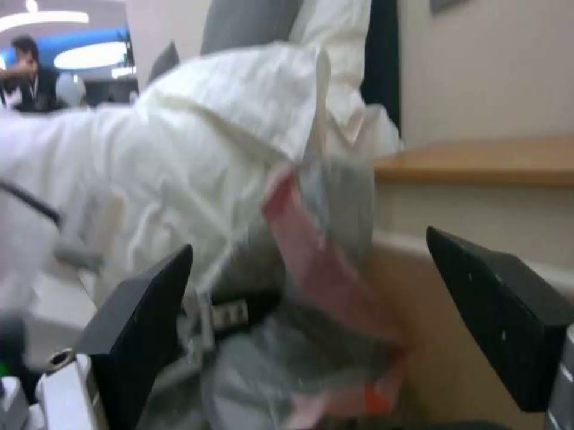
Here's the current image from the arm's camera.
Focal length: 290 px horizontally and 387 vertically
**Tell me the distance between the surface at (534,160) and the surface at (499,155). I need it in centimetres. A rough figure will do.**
About 9 cm apart.

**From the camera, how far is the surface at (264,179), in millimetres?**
Around 465 mm.

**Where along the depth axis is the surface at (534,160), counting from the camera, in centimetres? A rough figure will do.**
35 cm or so.

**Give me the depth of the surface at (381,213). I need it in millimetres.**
Its depth is about 512 mm.

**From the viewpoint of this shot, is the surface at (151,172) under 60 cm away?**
yes

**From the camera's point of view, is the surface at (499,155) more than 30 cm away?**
yes

